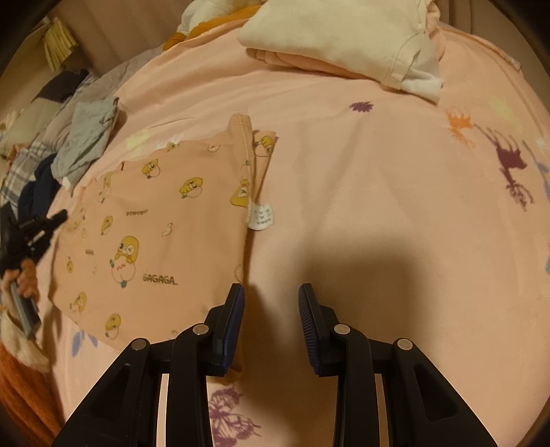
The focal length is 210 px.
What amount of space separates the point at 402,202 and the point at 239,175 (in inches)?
5.29

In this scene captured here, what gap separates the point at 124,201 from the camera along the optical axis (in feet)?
0.667

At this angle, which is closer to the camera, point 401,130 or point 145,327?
point 145,327

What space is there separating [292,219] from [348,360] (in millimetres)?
108

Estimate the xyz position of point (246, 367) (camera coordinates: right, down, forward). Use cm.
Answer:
(-1.9, 8.4, 11.4)

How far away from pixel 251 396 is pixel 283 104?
28.2cm

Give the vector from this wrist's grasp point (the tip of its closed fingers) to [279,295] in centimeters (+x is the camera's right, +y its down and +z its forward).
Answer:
(0.1, 0.2, 0.3)

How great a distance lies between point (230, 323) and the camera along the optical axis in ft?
0.281

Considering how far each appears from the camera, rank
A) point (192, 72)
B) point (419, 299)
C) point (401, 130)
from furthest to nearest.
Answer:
point (192, 72)
point (401, 130)
point (419, 299)

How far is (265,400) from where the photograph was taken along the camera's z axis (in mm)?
102

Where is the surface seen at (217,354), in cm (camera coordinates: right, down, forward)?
(-2.3, 4.6, 7.0)

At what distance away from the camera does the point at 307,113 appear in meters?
0.198

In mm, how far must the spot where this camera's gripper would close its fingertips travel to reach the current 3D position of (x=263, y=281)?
14

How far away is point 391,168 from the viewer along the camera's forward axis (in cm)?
14.8

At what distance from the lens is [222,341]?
0.074 metres

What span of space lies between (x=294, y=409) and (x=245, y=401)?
32 mm

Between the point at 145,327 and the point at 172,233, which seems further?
the point at 172,233

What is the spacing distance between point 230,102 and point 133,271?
249 millimetres

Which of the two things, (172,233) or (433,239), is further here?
(172,233)

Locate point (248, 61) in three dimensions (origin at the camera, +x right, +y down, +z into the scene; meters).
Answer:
(-0.049, -0.307, 0.272)

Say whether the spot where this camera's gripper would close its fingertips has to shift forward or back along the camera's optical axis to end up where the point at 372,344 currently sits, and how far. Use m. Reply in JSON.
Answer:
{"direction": "back", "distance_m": 0.055}

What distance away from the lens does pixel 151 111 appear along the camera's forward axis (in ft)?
1.155

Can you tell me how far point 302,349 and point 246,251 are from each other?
3.06 inches

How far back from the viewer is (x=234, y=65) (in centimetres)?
28.3

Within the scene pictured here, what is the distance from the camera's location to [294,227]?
15.0cm

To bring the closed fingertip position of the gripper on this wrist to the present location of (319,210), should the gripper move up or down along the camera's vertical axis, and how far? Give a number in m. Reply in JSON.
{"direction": "up", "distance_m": 0.055}

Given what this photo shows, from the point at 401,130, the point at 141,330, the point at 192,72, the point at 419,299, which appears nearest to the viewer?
the point at 419,299
